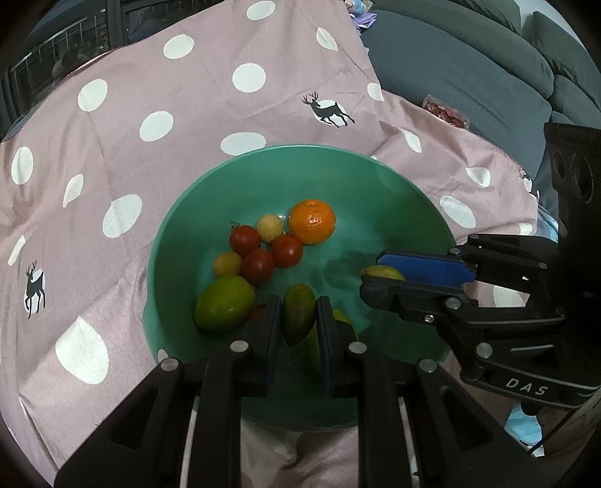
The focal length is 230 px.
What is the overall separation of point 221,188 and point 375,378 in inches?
6.72

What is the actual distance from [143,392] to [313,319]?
85mm

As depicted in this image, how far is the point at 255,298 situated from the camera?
17.3cm

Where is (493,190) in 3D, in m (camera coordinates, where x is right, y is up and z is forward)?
(0.409, 0.117, 0.353)

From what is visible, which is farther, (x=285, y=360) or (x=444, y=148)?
(x=444, y=148)

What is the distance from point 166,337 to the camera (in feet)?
0.31

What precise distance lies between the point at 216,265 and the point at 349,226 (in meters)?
0.13

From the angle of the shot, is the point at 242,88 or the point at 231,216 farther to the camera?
the point at 242,88

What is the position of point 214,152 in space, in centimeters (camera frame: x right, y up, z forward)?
(-12.5, 13.3, 29.7)

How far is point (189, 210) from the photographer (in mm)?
156

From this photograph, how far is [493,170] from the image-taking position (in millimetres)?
370

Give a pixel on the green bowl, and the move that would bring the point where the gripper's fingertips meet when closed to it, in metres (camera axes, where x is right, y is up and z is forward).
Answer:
(180, 233), offset (-0.087, 0.043, 0.019)

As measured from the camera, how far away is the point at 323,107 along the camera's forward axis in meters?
0.40

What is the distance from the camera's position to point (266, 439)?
10.2 cm

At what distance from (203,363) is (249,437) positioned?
0.09 meters

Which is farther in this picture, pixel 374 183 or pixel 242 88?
pixel 242 88

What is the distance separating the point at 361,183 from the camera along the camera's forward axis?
7.80 inches

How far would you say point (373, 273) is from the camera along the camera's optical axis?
11.9 centimetres
